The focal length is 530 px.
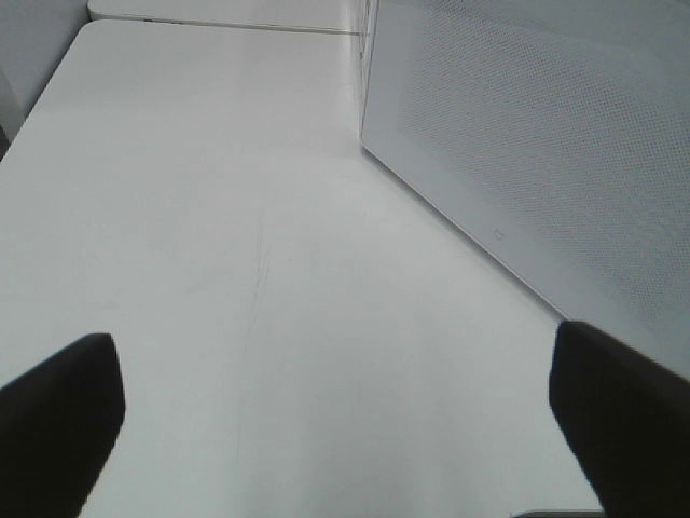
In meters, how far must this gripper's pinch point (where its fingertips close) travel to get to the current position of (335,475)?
0.257

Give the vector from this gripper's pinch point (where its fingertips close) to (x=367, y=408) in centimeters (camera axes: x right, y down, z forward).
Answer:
(1.7, 9.0, 25.6)

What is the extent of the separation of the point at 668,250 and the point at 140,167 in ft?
1.476

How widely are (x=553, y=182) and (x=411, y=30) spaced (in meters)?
0.166

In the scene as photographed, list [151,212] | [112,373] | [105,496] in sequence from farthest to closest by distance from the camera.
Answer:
[151,212] → [105,496] → [112,373]

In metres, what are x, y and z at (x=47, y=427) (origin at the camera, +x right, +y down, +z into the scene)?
(-0.051, 0.033, 0.093)

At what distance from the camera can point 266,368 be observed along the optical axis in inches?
15.47

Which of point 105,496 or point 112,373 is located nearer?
point 112,373

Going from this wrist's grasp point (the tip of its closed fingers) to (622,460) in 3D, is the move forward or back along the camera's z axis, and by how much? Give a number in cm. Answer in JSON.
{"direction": "back", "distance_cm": 2.4}

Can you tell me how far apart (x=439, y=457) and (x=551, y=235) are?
0.179m

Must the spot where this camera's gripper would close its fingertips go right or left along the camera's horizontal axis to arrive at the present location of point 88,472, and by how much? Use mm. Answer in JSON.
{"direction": "left", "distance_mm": 50}

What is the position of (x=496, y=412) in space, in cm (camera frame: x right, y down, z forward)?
(10.9, 12.6, 38.1)

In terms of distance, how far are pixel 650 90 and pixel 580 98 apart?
0.141 feet

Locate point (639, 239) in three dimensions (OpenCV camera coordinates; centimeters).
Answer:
(18.9, 0.2, 34.2)

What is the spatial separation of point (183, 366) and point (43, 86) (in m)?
0.408

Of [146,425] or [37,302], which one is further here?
[37,302]

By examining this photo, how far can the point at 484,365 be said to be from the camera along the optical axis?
1.329 ft

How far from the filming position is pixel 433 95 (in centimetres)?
43.8

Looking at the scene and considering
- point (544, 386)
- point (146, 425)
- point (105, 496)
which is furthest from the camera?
point (544, 386)

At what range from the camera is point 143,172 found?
0.521 metres

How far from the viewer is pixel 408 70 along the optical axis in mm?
452

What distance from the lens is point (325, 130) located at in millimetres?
581

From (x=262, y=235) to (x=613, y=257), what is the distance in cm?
28.0

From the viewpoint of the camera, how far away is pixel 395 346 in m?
0.411

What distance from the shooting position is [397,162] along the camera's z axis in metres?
0.519

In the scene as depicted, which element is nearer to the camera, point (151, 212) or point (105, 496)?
point (105, 496)

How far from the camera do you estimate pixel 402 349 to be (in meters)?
0.410
